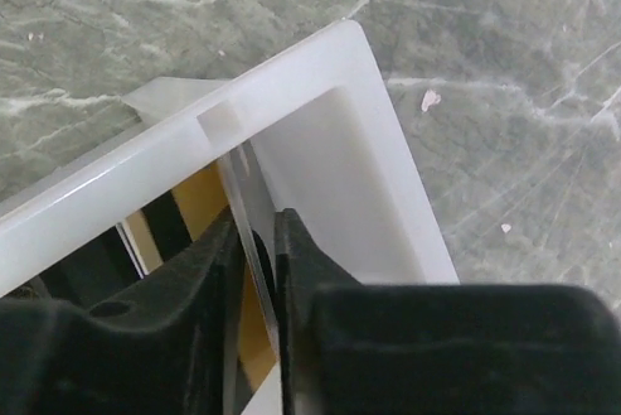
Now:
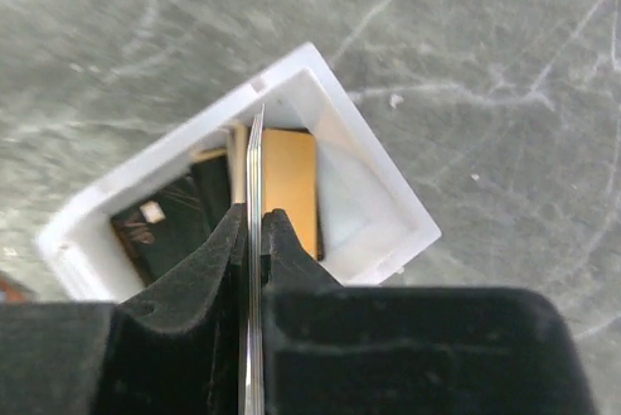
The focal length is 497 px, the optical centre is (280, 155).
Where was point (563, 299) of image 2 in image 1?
hidden
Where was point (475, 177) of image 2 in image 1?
[506, 227]
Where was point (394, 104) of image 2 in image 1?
[427, 106]
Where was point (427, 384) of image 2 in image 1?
on the gripper
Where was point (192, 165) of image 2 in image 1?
hidden
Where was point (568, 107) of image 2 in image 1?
out of view
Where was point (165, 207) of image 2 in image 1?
out of view
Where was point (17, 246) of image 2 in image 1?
out of view
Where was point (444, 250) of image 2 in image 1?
hidden
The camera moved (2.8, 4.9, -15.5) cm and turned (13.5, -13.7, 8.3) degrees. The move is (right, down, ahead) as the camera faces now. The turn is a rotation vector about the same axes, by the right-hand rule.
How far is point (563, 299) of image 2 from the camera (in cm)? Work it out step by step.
Same point in image 1: hidden, so can't triangulate
Depth by eye ≈ 34.2 cm
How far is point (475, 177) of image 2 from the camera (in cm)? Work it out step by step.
Same point in image 1: (506, 227)
Lens distortion: small
With the camera's turn undone = (506, 227) rotated by (-13.5, 13.7, -8.3) degrees = (712, 324)
Parallax in x = 712 − 475 = 237 px
Pixels from centre = 712 − 280 = 432 px
Depth = (focal length × move right − pixels from centre × move ahead) / parallax = (497 × 2.8 − 432 × (-15.5)) / 237 = (1391.6 − (-6696)) / 237 = 8087.6 / 237 = 34.1 cm
